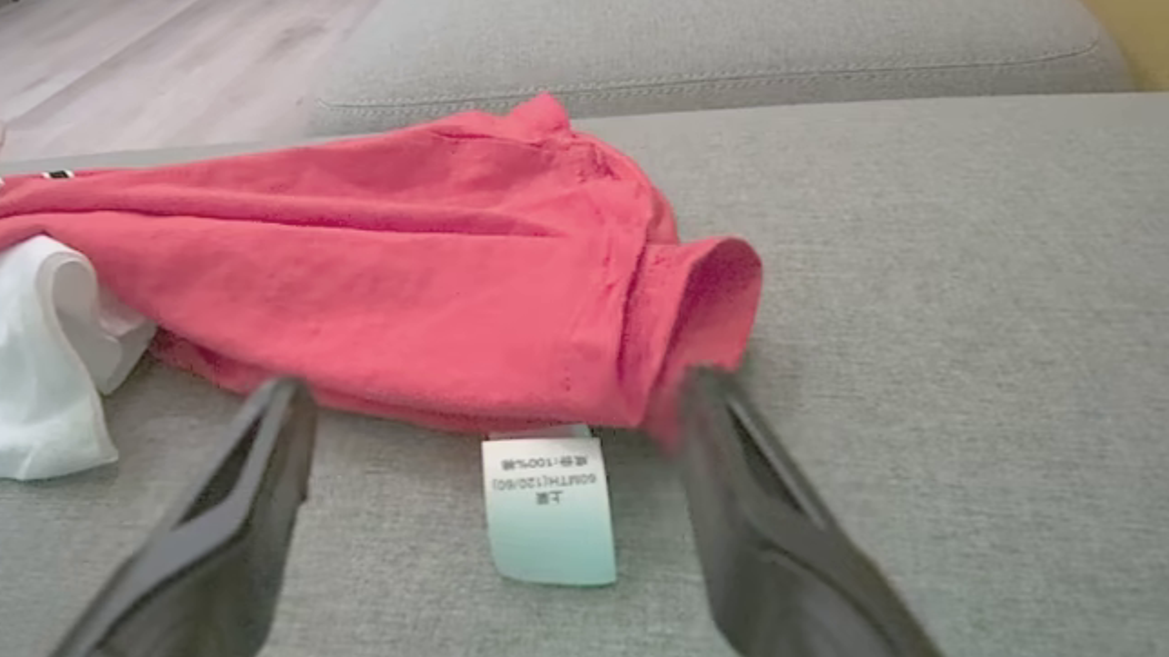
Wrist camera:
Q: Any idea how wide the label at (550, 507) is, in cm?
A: 2.6 cm
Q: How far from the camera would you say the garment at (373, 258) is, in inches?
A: 9.7 in
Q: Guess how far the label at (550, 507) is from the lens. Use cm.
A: 18.3 cm
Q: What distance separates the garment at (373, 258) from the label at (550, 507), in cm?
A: 9.5 cm
